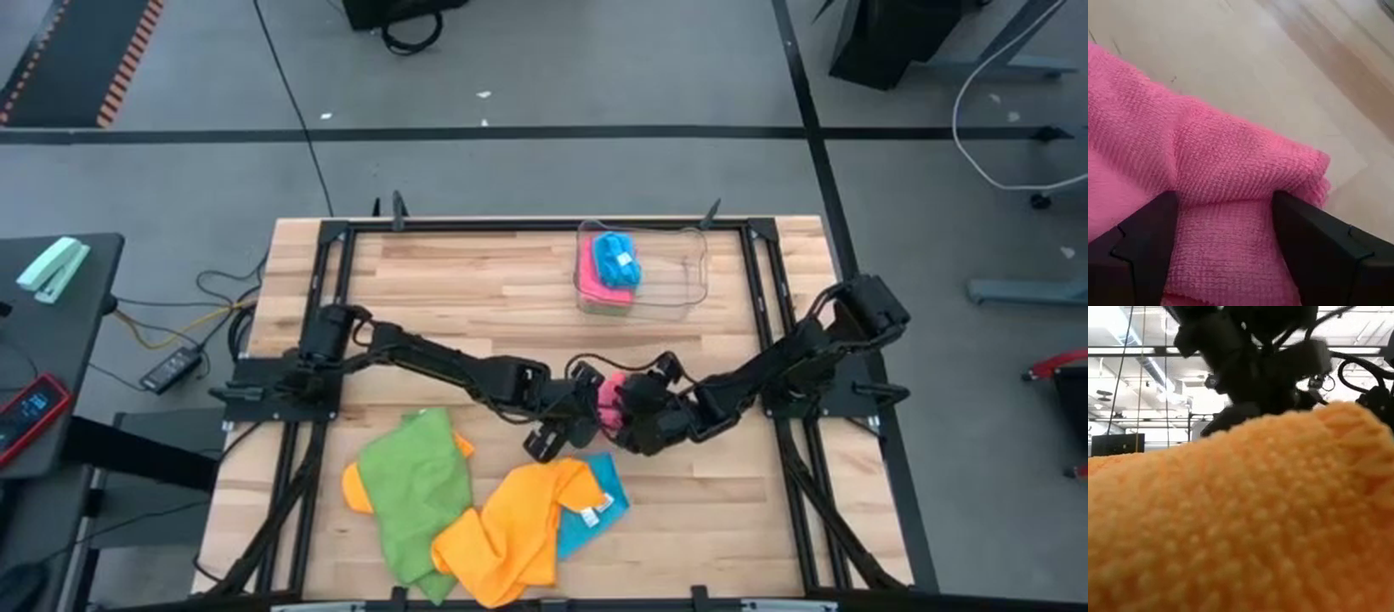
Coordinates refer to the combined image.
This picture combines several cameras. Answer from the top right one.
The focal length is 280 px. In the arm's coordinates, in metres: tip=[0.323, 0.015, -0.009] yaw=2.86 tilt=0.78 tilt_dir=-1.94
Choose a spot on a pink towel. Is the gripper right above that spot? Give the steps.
Pink towel: pixel (1229, 162)
Going straight down, the gripper lands at: (1228, 201)
Gap right in the picture: about -0.002 m
Gap up in the picture: about 0.011 m
Picture right, in the arm's axes = (cos(yaw), sin(yaw)) = (cos(2.86), sin(2.86)) = (-0.961, 0.278)
Picture up, in the arm's axes = (-sin(yaw), cos(yaw)) = (-0.278, -0.961)
Move = gap right * picture right + gap up * picture up = -0.002 * (-0.961, 0.278) + 0.011 * (-0.278, -0.961) = (-0.001, -0.011) m
New position = tip + move = (0.323, 0.015) + (-0.001, -0.011) = (0.322, 0.004) m
Length of the move = sqrt((-0.001)^2 + (-0.011)^2) = 0.011 m
Lined up (within 0.02 m)? 0.011 < 0.02, so yes
